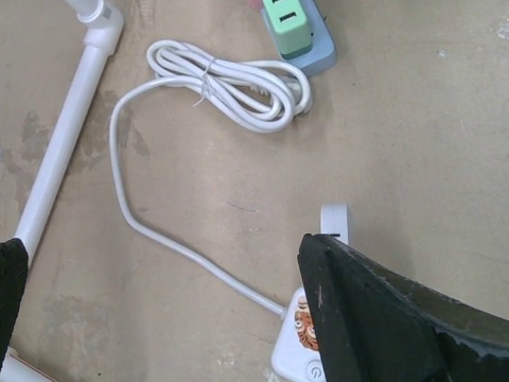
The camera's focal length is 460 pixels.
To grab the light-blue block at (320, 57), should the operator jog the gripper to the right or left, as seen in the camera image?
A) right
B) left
A) right

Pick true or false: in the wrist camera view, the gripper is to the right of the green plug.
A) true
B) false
B) false

